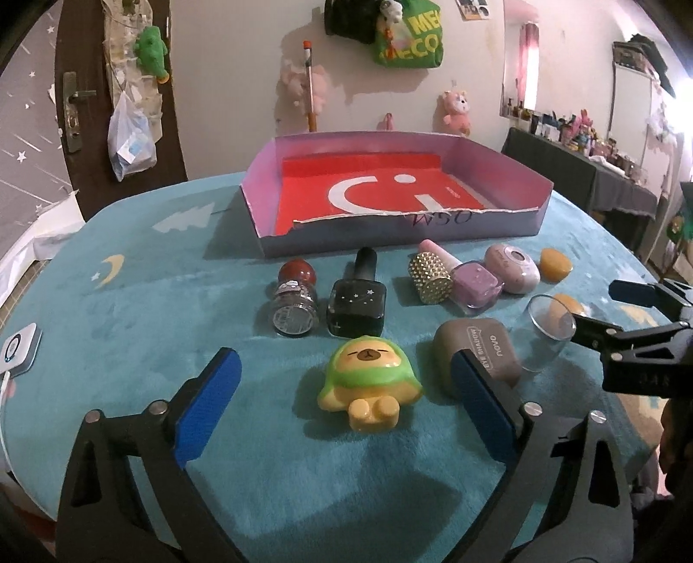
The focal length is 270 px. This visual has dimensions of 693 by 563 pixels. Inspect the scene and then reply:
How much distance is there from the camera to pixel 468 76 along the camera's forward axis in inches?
39.81

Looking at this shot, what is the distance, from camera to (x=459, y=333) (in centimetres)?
13.8

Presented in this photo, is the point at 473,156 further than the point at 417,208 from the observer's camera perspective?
Yes

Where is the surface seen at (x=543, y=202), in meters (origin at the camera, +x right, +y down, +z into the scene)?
(0.220, -0.082, 0.226)

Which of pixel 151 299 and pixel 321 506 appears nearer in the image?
pixel 321 506

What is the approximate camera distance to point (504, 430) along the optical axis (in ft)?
0.197

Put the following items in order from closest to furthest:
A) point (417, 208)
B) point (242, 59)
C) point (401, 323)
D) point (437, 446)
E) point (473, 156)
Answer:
point (437, 446) → point (401, 323) → point (417, 208) → point (473, 156) → point (242, 59)

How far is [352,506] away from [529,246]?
0.934 ft

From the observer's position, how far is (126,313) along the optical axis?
0.561 feet

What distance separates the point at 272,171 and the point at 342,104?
102.5cm

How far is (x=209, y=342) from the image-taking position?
15.6 cm

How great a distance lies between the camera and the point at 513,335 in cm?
14.7

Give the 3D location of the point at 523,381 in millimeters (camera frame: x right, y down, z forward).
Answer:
(109, 64, 127)

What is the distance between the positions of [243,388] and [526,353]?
16.9cm

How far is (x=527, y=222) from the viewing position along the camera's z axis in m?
0.236

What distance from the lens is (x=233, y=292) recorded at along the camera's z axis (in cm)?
19.3

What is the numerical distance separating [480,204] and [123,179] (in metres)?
1.047

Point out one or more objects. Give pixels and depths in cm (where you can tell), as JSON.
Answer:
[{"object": "black polish bottle", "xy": [357, 303], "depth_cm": 15.7}, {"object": "green-hooded bear toy", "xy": [368, 390], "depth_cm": 10.2}, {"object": "teal blanket", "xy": [130, 312], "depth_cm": 17.2}, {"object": "gold studded cap", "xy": [431, 277], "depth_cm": 17.1}, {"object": "brown eyeshadow case", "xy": [477, 347]}, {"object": "red-capped jar", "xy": [295, 299], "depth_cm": 15.1}]
